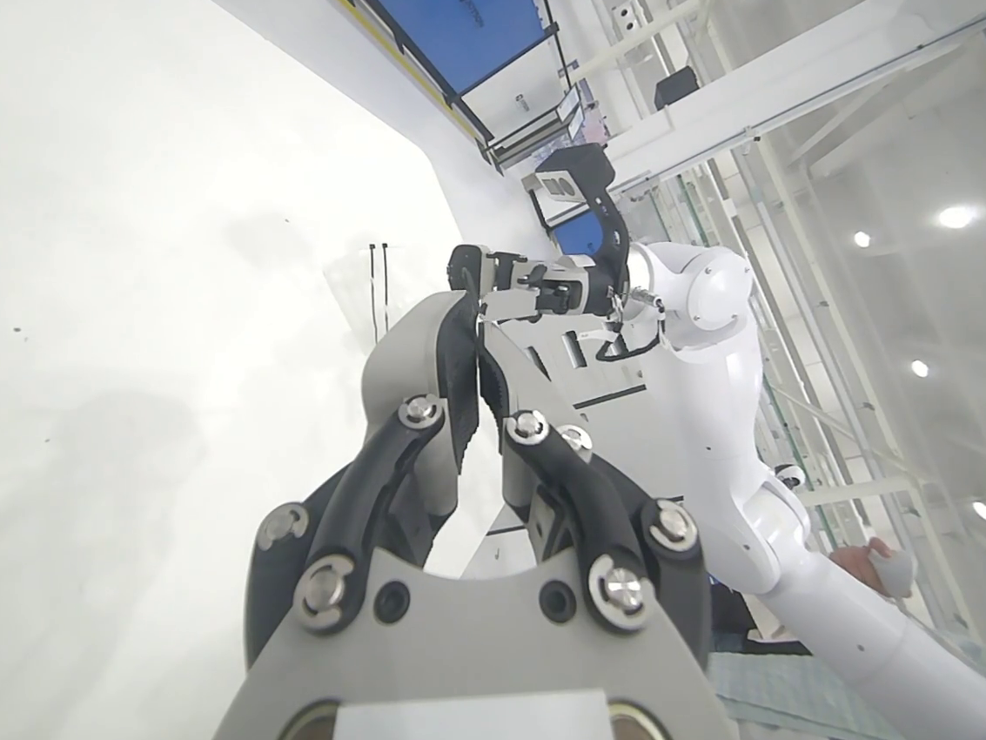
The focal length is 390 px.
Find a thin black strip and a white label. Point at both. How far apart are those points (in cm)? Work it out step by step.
Thin black strip: at (610, 393), depth ≈ 114.3 cm
White label: at (545, 723), depth ≈ 4.6 cm
Offset in the image plane ≈ 41.9 cm
Depth offset = 114.3 − 4.6 = 109.7 cm
Straight-line distance = √(offset in the image plane² + depth offset²) = √(41.9² + 109.7²) = 117.4 cm
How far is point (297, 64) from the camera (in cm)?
44.9
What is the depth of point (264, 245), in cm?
31.4
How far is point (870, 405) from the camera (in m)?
3.721
